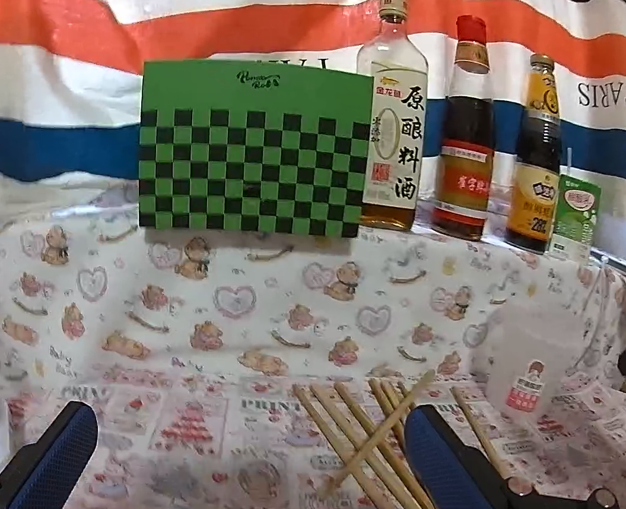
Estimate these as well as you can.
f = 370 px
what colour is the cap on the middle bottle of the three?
Red

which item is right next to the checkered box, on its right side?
A clear glass bottle with a white label is right next to the checkered box.

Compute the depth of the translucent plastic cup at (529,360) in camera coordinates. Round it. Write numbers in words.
Twenty-nine centimetres.

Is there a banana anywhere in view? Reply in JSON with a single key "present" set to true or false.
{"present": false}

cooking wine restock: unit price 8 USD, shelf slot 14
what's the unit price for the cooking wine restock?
The unit price is 8 USD.

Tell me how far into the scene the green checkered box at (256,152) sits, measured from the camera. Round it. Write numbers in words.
Twenty-six centimetres.

